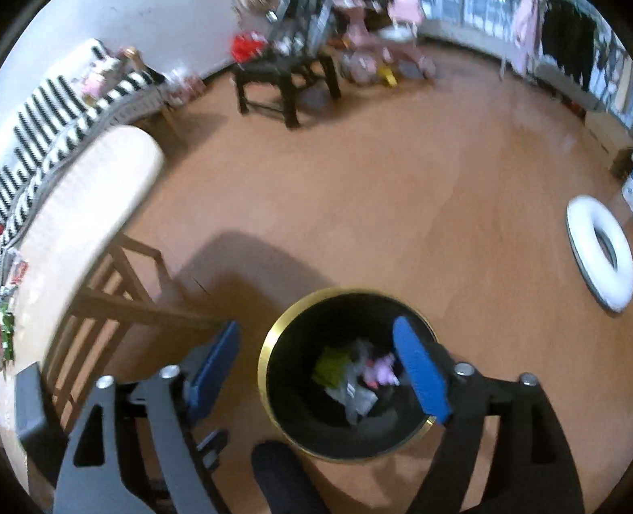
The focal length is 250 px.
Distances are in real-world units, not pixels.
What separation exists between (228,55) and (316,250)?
202.7 cm

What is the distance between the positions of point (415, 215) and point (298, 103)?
0.851m

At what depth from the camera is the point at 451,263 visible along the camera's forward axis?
1.963ft

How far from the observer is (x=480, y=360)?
1.541ft

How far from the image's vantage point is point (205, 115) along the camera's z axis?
3.892 feet

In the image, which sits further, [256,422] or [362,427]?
[256,422]

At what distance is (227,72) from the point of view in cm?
158.7

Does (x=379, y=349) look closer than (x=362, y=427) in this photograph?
No

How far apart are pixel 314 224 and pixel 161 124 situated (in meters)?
1.481

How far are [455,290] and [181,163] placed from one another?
1.189 metres

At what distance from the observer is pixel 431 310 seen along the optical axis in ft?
1.801

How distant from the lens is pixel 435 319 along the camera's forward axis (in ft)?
1.764

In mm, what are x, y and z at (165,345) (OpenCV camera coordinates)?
(-437, 254, 585)

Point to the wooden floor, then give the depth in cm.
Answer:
(397, 195), 72.3 cm

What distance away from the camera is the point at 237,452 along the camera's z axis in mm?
436

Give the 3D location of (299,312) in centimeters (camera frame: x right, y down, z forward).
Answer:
(-2.2, 7.6, 32.9)

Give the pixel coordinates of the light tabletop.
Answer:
(74, 220)

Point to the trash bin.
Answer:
[266,368]

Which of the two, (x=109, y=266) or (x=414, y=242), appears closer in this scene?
(x=109, y=266)

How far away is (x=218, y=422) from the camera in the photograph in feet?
1.565
